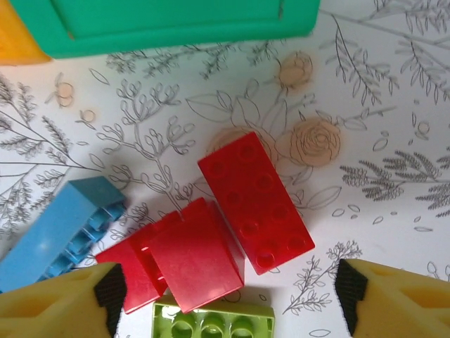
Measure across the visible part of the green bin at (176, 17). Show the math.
Real size ≈ 11.9 cm
Edges: (27, 29), (313, 29)
Size in pixels = 313 - 27 = 286 px
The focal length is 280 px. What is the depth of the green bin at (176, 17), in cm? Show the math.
Distance = focal length × real size / size in pixels = 280 × 11.9 / 286 = 11.7 cm
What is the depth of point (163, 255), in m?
0.12
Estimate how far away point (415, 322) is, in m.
0.06
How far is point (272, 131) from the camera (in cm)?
14.8
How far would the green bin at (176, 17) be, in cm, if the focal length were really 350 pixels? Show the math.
Distance = focal length × real size / size in pixels = 350 × 11.9 / 286 = 14.6 cm
